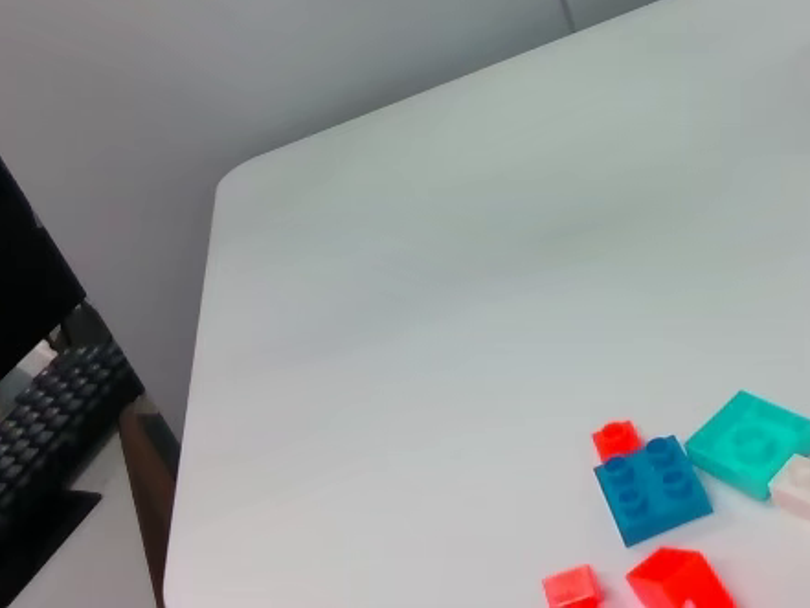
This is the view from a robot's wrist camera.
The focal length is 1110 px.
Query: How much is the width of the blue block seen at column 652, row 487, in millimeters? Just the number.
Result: 31
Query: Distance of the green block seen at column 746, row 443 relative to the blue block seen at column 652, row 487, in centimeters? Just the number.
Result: 3.5
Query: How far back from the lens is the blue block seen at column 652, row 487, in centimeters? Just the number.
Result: 37.7
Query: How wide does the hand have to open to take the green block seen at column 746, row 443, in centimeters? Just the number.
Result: 3.4
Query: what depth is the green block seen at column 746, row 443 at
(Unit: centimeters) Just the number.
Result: 38.1
